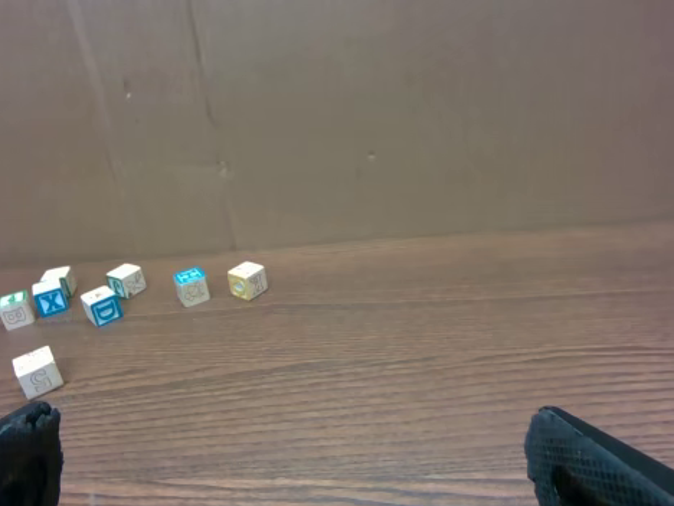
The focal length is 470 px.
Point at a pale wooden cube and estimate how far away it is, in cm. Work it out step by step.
Position in the image: (38, 374)
Edges: (29, 354), (45, 392)
Apparent span = sqrt((45 - 29)^2 + (392 - 354)^2) = 41 px
Physical span: about 3.7 cm
Depth = focal length * physical span / apparent span = 470 * 3.7 / 41 = 42.4 cm
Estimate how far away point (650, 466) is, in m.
0.068
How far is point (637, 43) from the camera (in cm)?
50.6
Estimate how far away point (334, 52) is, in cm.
53.5
